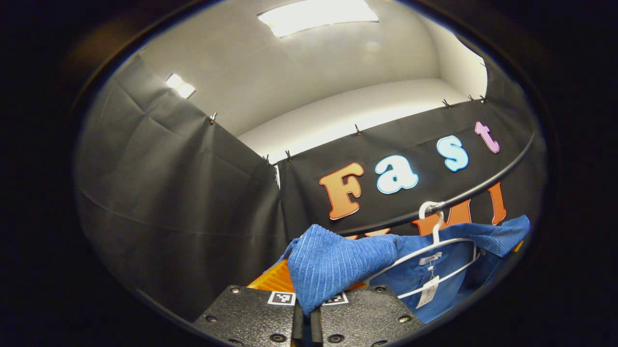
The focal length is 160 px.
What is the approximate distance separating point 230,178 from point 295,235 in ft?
1.75

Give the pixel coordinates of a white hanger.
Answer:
[435,230]

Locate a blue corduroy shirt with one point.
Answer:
(337,264)

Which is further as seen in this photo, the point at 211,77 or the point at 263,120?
the point at 263,120

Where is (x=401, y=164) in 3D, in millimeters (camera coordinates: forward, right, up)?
(709, 493, 69)

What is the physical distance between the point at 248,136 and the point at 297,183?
1798 millimetres

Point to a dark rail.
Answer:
(464, 195)

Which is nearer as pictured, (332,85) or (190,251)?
(190,251)

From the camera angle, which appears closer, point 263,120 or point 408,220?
point 408,220

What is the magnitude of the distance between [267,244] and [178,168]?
58.1 cm

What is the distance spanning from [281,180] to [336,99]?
161.1 centimetres

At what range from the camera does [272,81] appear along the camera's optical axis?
1.54 metres

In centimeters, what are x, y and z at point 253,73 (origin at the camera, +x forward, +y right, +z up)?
(136.7, -65.6, 139.2)

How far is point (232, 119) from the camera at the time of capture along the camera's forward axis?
201.0 centimetres

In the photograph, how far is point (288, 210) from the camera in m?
0.95

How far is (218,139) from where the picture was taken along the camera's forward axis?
676 millimetres

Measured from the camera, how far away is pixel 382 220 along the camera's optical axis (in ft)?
2.15

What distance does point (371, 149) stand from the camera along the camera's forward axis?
2.768ft

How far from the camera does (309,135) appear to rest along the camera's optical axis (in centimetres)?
183.2

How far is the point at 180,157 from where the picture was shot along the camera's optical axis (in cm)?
43.3
